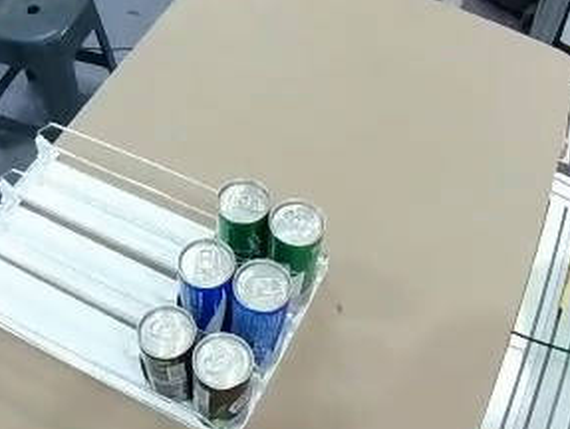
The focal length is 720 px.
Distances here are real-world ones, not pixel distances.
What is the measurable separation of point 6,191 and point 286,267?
1.185ft

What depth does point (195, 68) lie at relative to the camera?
3.134 feet

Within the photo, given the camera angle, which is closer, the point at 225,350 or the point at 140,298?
the point at 225,350

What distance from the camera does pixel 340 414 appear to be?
2.301 feet

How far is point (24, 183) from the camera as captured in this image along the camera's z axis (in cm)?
81.7

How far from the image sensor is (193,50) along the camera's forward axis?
975 mm

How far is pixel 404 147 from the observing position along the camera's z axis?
2.976ft

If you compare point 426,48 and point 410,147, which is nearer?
point 410,147

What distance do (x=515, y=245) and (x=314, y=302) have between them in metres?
0.264

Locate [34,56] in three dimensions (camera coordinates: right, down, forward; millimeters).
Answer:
(-617, -406, 1694)

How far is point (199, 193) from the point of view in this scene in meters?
0.835

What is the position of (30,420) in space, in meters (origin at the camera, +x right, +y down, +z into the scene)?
(-0.253, 0.205, 0.664)

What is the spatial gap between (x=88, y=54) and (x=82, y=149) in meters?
1.330

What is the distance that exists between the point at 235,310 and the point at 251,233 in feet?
0.261

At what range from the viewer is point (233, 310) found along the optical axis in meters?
0.631

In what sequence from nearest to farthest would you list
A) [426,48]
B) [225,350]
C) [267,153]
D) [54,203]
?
[225,350] < [54,203] < [267,153] < [426,48]

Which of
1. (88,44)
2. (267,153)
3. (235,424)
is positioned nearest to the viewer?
(235,424)

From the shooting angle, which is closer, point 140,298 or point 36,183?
point 140,298

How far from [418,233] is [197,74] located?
1.189 ft

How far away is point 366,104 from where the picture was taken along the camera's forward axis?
94.4 cm

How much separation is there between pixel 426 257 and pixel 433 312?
0.232 ft

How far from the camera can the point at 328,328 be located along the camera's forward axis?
0.755 meters

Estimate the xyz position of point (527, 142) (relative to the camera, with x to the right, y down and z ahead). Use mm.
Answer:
(331, -101, 938)
